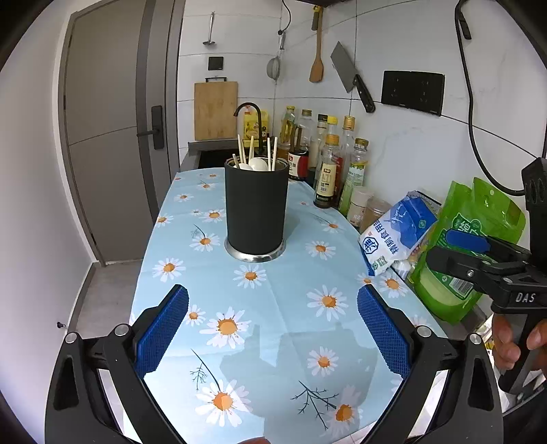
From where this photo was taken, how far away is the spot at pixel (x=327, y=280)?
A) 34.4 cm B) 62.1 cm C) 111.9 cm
A)
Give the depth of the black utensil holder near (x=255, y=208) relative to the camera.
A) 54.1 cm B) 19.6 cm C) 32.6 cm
C)
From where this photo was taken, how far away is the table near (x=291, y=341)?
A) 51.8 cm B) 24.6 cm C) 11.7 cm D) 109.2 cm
B)
